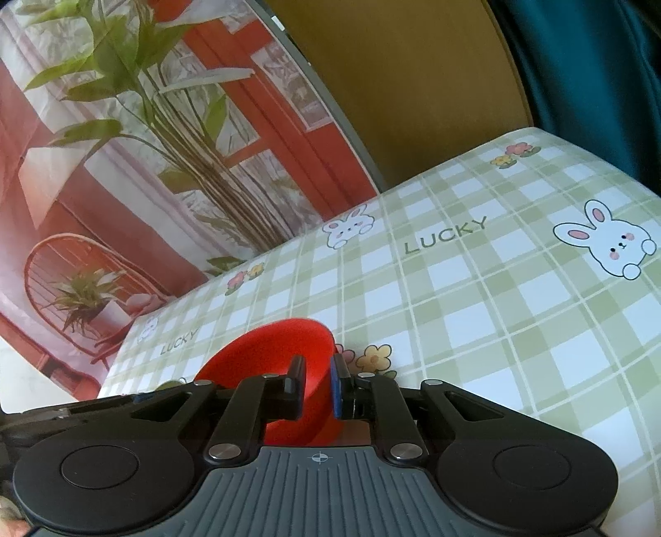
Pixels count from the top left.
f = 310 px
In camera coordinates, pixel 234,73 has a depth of 351 millimetres.
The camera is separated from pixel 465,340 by 204 millimetres.
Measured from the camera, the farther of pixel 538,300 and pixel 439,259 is pixel 439,259.
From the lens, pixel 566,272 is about 182 millimetres away.
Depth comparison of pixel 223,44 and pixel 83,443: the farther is pixel 223,44.
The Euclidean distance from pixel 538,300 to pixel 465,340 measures 66 millimetres.
